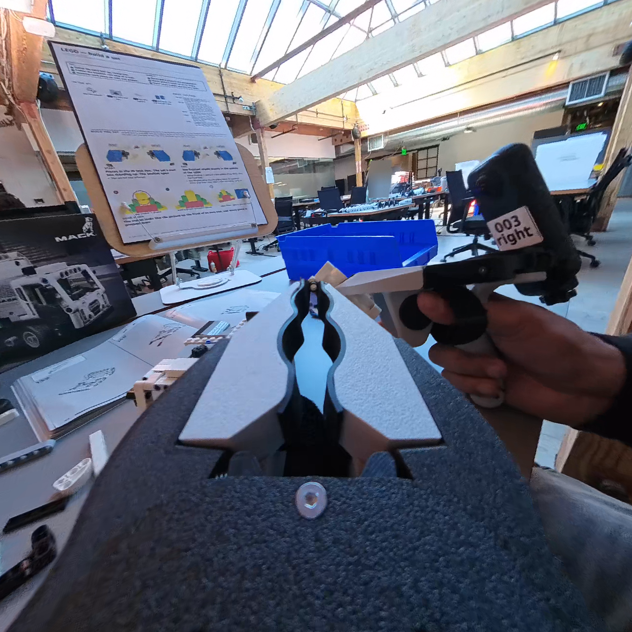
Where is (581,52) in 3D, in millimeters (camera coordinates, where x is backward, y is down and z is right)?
(-4553, -4525, 4553)

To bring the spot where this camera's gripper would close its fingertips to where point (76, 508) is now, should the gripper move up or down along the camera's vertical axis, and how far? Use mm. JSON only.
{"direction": "down", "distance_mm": 146}

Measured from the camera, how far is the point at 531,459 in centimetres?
17.8

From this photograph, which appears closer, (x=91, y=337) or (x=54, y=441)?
(x=54, y=441)

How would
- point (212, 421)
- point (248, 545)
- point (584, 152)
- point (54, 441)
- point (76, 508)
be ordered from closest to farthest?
1. point (248, 545)
2. point (212, 421)
3. point (76, 508)
4. point (54, 441)
5. point (584, 152)

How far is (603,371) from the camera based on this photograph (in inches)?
6.91

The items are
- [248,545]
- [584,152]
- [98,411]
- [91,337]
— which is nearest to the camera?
[248,545]

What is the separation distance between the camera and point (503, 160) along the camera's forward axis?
19.6 cm

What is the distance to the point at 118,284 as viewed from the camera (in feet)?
1.600

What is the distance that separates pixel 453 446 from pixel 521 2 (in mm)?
5867

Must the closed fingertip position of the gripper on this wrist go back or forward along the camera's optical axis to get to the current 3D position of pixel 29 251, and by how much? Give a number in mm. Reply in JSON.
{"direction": "forward", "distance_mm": 227}

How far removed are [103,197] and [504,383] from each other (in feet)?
2.138

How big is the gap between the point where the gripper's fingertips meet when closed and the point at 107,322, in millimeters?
494

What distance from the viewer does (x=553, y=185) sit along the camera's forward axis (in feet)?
9.907

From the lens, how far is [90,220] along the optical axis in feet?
1.449

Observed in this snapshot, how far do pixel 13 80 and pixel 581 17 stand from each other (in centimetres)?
892.6

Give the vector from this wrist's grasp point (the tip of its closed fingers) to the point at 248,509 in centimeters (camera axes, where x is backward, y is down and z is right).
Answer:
(10.4, 5.0, -1.2)

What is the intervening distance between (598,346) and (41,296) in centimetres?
63.9

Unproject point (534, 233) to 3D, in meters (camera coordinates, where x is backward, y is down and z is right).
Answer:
(-0.201, -0.062, 0.165)

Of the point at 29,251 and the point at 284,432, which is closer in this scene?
the point at 284,432

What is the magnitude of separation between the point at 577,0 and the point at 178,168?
7.529 metres

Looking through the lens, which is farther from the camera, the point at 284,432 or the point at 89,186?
the point at 89,186

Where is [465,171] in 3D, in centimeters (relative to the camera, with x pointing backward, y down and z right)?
(-390.4, -212.0, 219.8)

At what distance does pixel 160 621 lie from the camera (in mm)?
37

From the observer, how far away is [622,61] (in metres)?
4.095

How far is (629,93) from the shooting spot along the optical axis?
10.491 ft

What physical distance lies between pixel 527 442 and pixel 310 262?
45.9 cm
